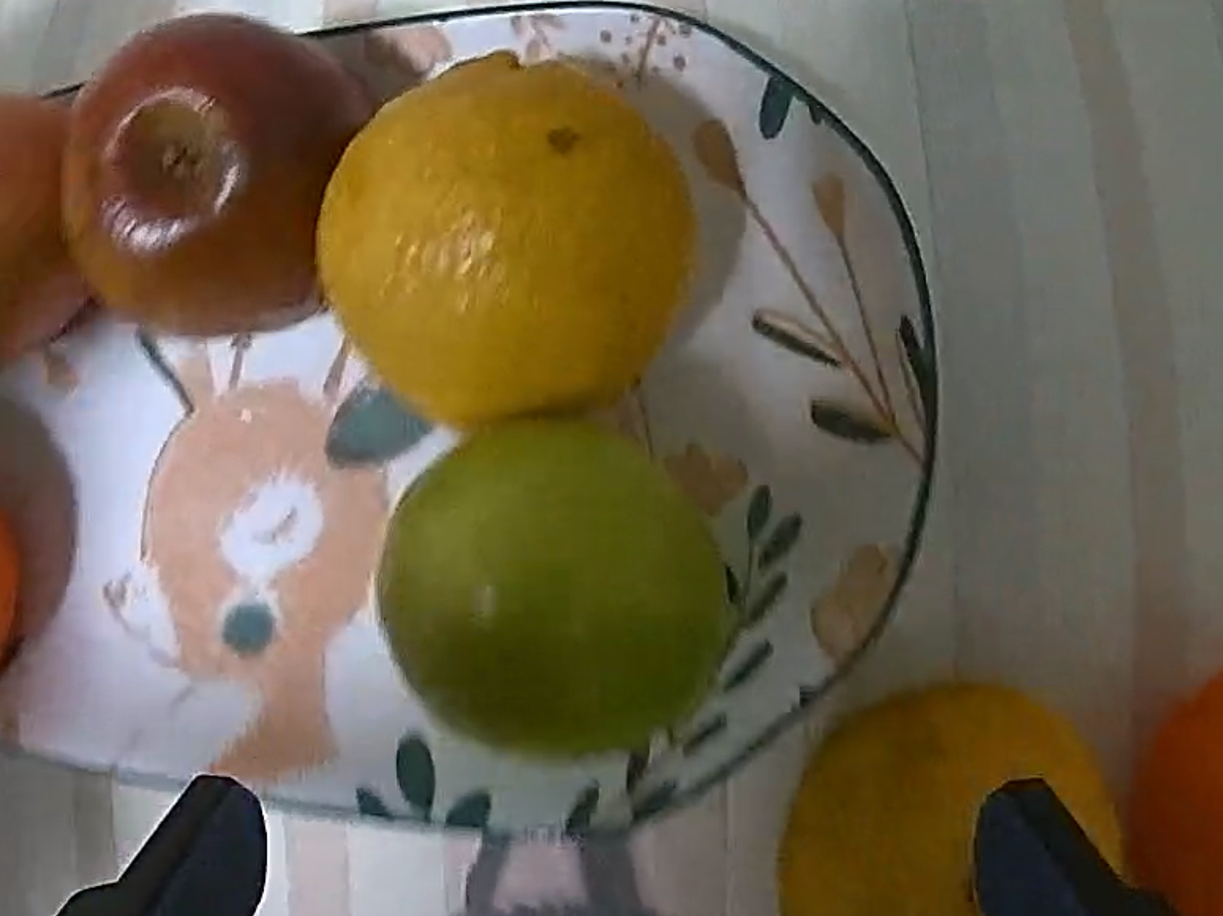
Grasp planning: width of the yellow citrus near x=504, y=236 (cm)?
5.7

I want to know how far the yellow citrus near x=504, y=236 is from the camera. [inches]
5.3

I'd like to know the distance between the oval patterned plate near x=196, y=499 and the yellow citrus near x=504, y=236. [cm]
10.8

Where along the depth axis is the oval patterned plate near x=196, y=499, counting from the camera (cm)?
20.2

